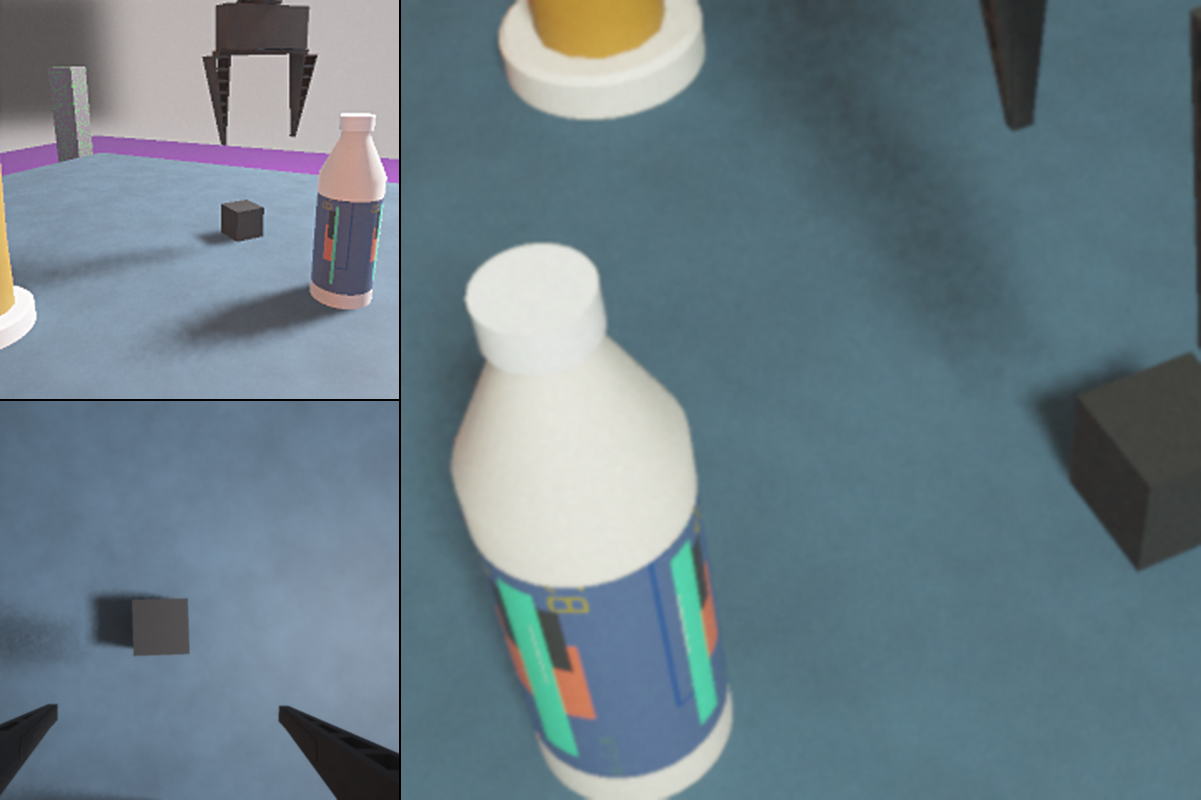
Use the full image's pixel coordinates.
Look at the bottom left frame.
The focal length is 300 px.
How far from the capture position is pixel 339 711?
0.950 feet

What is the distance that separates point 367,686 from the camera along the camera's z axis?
29.4 cm

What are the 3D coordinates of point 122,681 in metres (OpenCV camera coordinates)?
(-0.072, 0.074, 0.263)

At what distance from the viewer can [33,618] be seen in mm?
254

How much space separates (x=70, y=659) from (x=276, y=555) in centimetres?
21.2

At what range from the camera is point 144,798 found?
0.859 feet

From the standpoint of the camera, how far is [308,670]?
11.30 inches

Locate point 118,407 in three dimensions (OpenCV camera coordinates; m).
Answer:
(-0.077, -0.181, 0.271)

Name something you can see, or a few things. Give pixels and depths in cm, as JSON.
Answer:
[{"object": "block", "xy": [160, 627], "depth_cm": 22.7}]

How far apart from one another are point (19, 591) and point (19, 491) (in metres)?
0.093

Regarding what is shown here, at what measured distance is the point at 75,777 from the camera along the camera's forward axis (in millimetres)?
254

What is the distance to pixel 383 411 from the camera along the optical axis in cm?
30.6

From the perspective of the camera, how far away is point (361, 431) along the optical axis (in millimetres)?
303
